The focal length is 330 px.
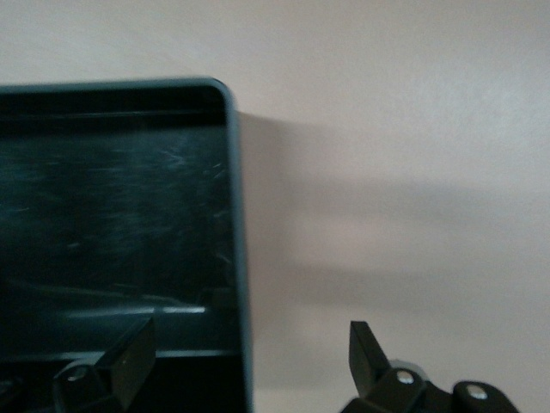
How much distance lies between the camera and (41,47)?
0.259m

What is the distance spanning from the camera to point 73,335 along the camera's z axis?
0.315m

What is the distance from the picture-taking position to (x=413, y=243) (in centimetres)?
29.9

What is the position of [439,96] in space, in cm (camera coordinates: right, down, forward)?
(13.3, -9.1, 27.1)

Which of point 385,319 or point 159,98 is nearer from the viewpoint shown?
point 159,98

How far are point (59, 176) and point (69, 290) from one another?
0.347 feet

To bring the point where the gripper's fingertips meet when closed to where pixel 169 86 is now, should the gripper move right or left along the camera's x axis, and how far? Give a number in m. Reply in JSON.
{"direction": "left", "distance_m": 0.054}

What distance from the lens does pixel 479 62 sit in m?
0.265

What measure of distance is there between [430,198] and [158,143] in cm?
23.8

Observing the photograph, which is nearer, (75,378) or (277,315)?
(75,378)

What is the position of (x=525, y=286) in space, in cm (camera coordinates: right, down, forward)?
(23.4, 7.5, 31.1)

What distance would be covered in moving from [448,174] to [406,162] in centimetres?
3.9

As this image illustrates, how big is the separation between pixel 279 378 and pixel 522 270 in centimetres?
25.3

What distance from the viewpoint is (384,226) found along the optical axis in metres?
0.295

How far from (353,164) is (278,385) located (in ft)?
0.753

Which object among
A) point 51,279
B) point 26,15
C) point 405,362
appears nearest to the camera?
point 26,15

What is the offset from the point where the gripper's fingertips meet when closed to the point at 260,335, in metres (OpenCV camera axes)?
(-0.005, 0.063, 0.155)

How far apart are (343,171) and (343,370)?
0.649ft

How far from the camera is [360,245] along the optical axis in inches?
11.77

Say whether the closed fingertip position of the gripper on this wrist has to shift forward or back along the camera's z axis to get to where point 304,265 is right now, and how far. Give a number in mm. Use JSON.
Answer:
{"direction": "forward", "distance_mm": 139}

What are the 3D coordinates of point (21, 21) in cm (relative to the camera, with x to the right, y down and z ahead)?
(-19.7, -14.4, 25.5)

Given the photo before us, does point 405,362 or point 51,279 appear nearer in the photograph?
point 51,279

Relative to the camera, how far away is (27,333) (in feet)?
1.029

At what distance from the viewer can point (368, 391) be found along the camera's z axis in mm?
115

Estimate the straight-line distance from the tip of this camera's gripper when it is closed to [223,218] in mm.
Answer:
142

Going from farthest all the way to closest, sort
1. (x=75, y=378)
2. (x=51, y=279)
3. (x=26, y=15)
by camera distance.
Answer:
(x=51, y=279)
(x=26, y=15)
(x=75, y=378)

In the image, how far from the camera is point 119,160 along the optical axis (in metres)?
0.279
